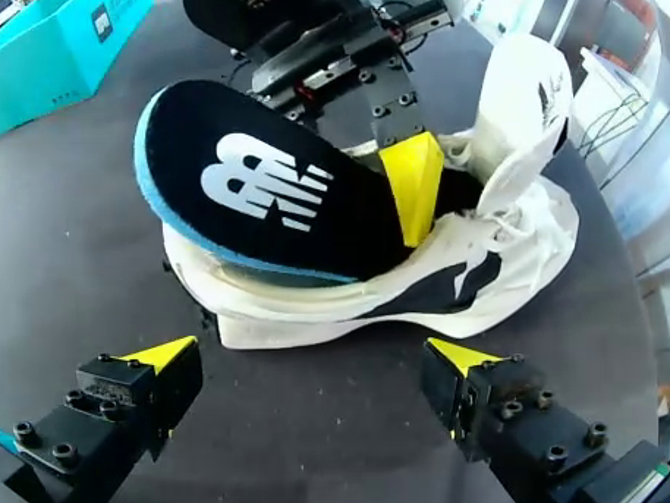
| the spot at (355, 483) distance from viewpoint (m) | 0.159 |
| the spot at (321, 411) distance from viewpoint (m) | 0.178 |
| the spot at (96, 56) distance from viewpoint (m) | 0.262 |
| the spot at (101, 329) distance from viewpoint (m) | 0.177 |
